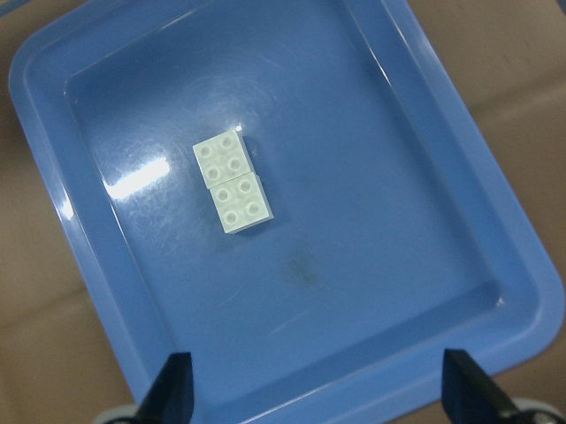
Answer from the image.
Question: Estimate how far from the lens the spot at (508, 109) is. Answer in a sentence.
Answer: It's about 272 mm away.

Question: How much distance separates the camera from the spot at (475, 173)? Tell me briefly.
Answer: 240 mm.

Question: Compute the norm of the vector from the spot at (139, 247) to the spot at (508, 109). Answer in a sentence.
Answer: It's about 271 mm.

Question: the depth at the spot at (156, 113)? Tell me briefly.
Answer: Close to 305 mm.

